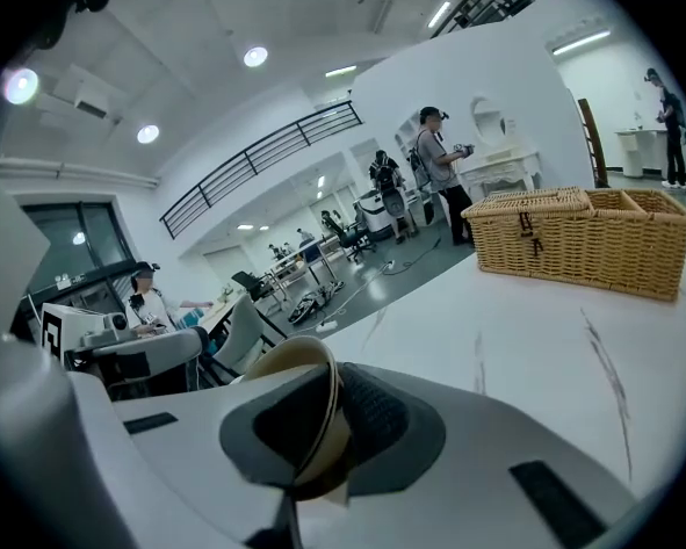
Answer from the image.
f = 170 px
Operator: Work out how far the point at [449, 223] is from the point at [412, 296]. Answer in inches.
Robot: 111.7
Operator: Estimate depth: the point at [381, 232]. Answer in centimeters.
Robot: 366.4
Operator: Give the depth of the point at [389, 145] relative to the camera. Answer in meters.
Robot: 3.339
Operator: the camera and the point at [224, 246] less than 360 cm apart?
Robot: no
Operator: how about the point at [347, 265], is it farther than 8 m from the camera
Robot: no
